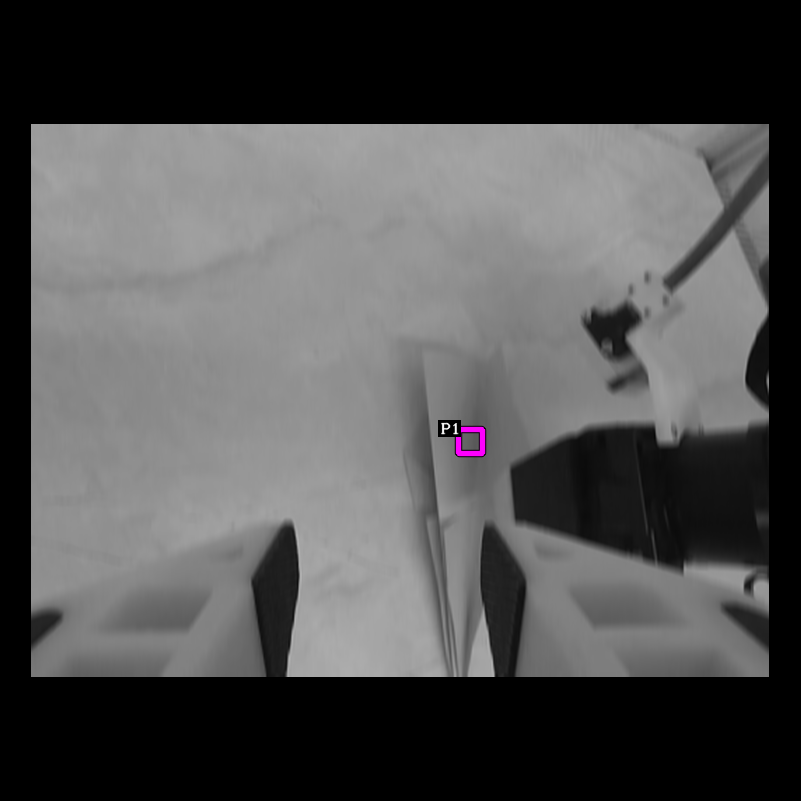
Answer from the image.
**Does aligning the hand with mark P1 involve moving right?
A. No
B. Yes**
B

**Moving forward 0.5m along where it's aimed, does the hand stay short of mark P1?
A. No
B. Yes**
A

